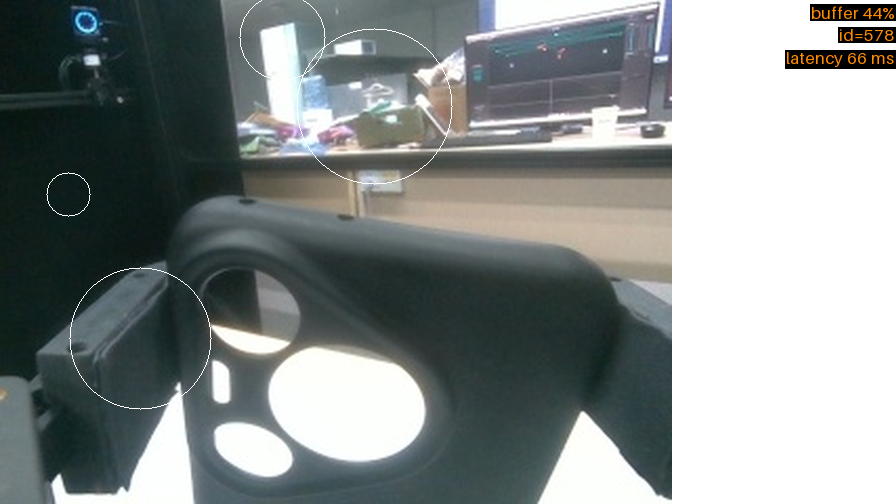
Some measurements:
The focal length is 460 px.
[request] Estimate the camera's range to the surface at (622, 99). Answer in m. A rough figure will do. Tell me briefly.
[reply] Estimated at 1.6 m.
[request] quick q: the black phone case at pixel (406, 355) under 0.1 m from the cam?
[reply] yes
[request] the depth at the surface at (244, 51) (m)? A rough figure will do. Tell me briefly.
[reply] The depth is 3.2 m.
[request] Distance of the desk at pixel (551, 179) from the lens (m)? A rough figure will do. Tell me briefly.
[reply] The depth is 1.5 m.
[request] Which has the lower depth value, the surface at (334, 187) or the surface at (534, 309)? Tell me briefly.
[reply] The surface at (534, 309), it seems.
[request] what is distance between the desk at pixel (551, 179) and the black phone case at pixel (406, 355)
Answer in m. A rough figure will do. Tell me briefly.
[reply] I'd say 1.5 m.
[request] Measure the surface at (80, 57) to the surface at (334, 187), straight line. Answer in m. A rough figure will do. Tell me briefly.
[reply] Approximately 1.0 m.
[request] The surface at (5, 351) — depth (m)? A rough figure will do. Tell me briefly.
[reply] Somewhere near 1.2 m.
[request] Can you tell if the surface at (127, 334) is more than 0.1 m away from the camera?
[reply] no
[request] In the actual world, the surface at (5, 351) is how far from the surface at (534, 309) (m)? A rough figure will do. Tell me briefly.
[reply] Close to 1.5 m.
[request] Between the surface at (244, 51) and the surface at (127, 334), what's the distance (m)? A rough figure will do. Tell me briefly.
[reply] Around 3.5 m.
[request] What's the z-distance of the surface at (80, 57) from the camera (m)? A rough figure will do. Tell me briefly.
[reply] That's 1.3 m.
